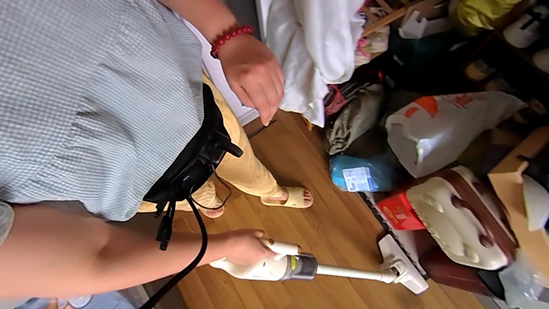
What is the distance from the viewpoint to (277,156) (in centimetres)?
139.7

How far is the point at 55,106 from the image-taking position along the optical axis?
0.738 ft

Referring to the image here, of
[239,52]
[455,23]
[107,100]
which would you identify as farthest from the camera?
[455,23]

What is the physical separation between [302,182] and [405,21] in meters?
0.812

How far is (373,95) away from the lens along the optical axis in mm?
1117

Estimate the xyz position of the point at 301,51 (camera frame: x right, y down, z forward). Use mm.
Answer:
(88, -330, 839)

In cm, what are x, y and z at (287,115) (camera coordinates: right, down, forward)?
(7.5, -21.9, 146.6)

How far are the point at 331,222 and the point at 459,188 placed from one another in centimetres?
61.3

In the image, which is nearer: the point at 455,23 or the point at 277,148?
the point at 455,23

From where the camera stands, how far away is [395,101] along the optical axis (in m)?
1.083

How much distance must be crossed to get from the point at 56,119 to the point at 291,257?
2.003ft

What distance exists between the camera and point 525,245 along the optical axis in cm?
71.5

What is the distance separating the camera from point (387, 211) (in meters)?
1.212

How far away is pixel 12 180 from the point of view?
0.735 ft

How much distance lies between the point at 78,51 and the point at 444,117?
42.86 inches

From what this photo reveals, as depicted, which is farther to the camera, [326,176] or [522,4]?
[326,176]

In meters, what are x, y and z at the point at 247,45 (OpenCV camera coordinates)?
(-0.037, -0.148, 0.355)

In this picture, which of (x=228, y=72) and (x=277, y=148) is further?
(x=277, y=148)

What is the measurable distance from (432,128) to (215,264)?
90.5 cm

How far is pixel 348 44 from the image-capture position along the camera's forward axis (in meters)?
0.804

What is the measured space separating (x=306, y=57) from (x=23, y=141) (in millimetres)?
762

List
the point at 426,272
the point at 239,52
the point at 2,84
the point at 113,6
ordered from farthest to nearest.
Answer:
the point at 426,272 → the point at 239,52 → the point at 113,6 → the point at 2,84

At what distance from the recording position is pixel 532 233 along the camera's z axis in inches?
27.37
